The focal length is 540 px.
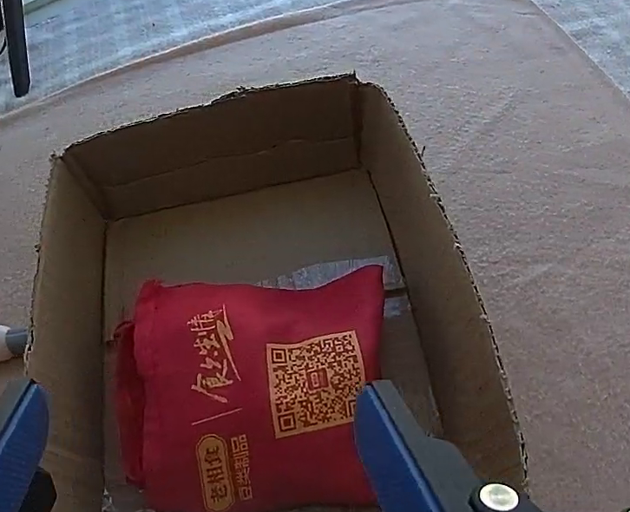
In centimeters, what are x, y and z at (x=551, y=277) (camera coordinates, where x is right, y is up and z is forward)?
(12.6, -1.1, 26.3)

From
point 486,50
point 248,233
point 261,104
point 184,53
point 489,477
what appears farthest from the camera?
point 184,53

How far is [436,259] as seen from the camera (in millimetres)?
221

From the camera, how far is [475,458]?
0.636 feet

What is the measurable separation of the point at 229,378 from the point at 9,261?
0.193 metres

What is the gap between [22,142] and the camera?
1.166 ft

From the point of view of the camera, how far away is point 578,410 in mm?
227

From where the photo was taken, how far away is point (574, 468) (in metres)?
0.213

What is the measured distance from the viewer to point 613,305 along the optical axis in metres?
0.252

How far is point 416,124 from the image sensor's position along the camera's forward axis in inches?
12.79

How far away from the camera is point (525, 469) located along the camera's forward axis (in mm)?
156

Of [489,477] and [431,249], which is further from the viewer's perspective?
[431,249]

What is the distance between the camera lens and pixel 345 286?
231 mm

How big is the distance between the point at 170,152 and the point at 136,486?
168 millimetres

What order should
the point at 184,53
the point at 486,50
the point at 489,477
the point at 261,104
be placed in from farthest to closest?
the point at 184,53, the point at 486,50, the point at 261,104, the point at 489,477

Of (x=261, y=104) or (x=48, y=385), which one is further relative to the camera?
(x=261, y=104)

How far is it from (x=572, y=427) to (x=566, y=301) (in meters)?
0.064

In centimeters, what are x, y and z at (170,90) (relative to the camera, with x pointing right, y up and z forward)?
(-10.1, 12.0, 36.3)

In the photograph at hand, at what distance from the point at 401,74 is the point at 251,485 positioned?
27.7 centimetres

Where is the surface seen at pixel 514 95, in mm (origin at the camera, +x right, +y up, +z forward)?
(138, 105, 333)

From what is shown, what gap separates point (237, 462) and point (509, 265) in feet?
0.556

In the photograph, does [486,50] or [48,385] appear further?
[486,50]

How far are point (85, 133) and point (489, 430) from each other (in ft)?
1.053
